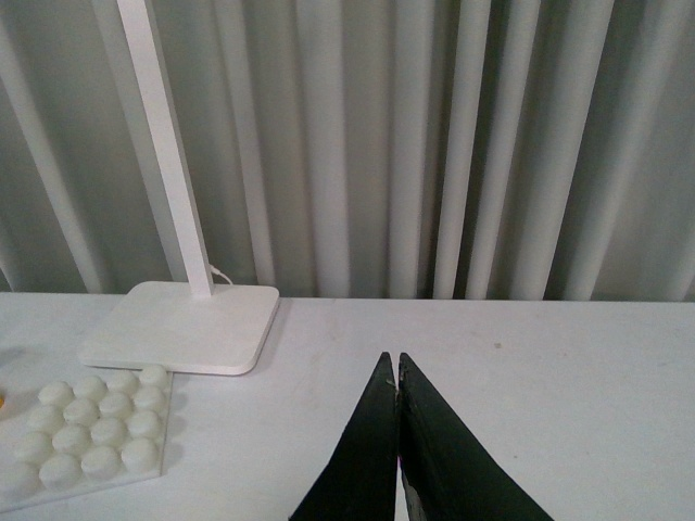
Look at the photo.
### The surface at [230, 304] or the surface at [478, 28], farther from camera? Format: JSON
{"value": "surface at [230, 304]"}

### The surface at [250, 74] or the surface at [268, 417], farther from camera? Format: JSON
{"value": "surface at [250, 74]"}

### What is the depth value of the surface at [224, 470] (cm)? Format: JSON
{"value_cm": 38.0}

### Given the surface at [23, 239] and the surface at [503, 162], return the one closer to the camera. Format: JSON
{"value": "surface at [503, 162]"}

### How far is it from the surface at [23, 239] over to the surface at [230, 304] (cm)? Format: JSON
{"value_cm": 38.0}

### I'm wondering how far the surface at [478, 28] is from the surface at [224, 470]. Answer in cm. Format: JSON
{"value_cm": 49.2}

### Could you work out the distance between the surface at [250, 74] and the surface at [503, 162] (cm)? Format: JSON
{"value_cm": 31.6}

